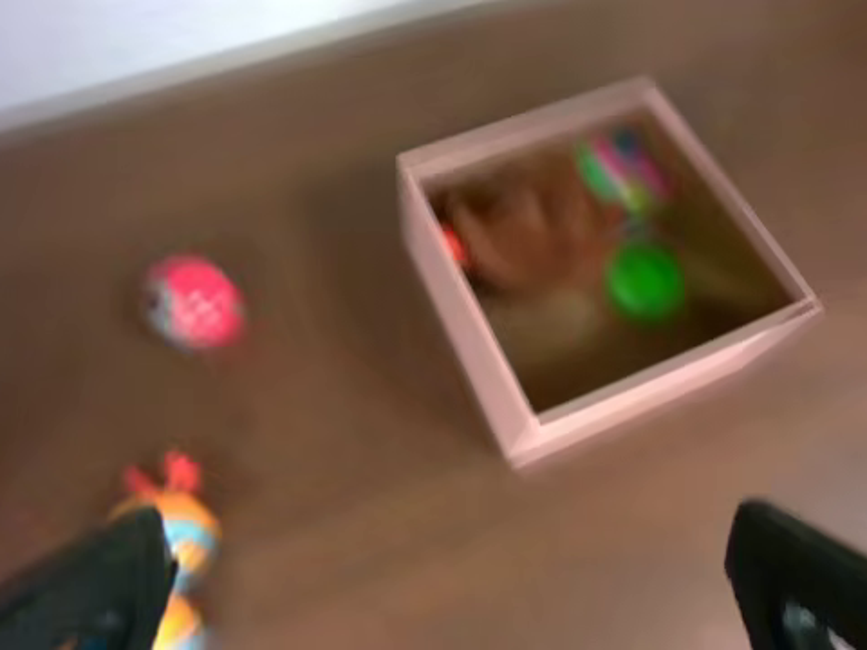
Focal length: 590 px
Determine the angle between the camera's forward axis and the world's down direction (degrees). 24
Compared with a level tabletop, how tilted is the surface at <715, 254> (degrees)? 89
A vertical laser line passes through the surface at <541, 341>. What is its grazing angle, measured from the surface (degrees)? 89
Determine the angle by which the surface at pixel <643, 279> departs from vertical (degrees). 75
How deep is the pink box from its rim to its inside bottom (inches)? 3.9
